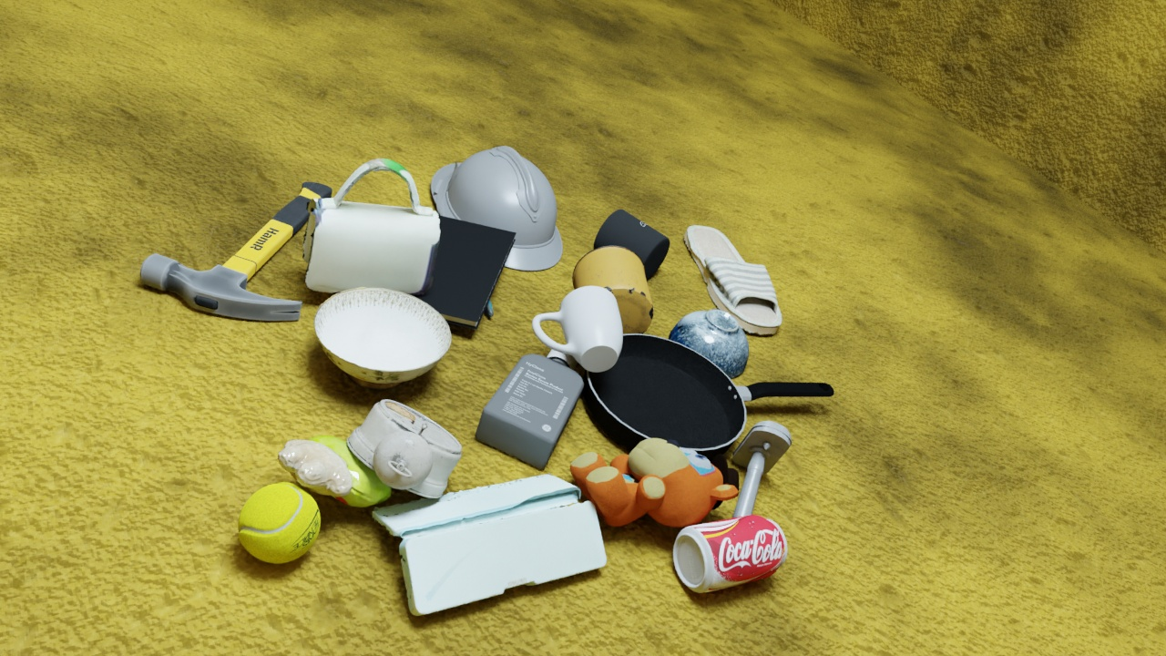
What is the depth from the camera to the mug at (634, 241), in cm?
127.4
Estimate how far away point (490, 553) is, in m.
0.74
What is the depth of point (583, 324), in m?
0.95
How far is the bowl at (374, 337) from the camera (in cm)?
91.9
